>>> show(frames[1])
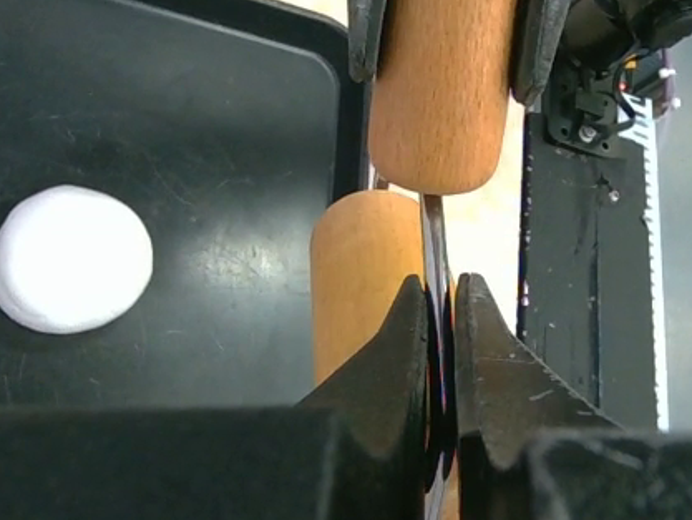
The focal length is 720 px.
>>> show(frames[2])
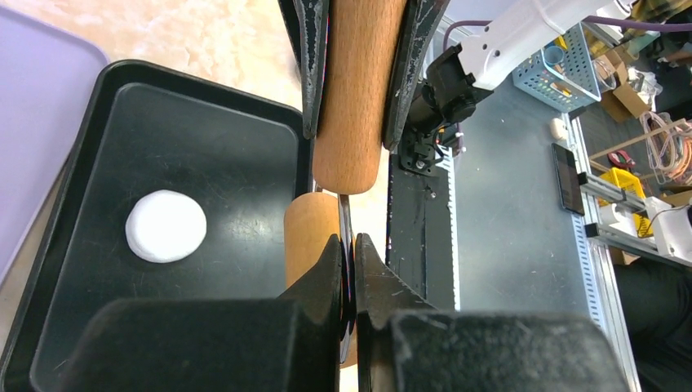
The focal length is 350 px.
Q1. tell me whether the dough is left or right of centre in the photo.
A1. left

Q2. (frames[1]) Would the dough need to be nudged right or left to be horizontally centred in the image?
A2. right

